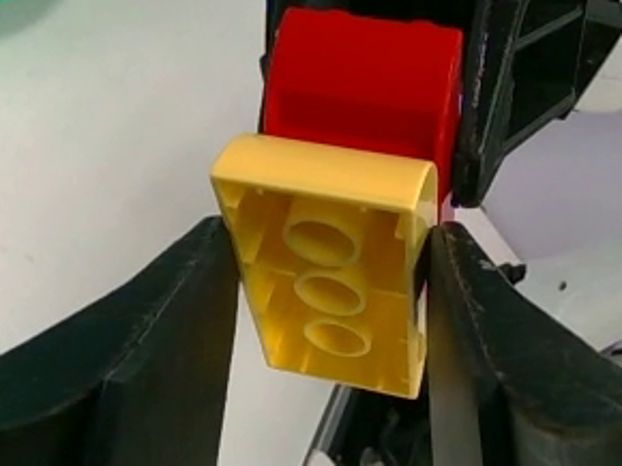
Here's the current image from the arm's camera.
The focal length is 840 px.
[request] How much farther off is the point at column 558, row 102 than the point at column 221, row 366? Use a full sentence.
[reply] Compared with the point at column 221, row 366, the point at column 558, row 102 is farther from the lens by 7.1 centimeters.
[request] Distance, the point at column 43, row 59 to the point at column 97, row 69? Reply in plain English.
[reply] Straight-line distance, the point at column 43, row 59 to the point at column 97, row 69: 3.9 centimeters.
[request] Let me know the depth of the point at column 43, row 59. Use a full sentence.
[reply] From the lens, the point at column 43, row 59 is about 51.4 centimeters away.
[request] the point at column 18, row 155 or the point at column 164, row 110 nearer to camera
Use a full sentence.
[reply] From the camera's viewpoint, the closer of the point at column 18, row 155 and the point at column 164, row 110 is the point at column 18, row 155.
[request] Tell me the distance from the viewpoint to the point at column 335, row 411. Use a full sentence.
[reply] The point at column 335, row 411 appears at a camera distance of 60.1 centimeters.
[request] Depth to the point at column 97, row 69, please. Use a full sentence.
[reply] Relative to the camera, the point at column 97, row 69 sits at a depth of 54.4 centimeters.
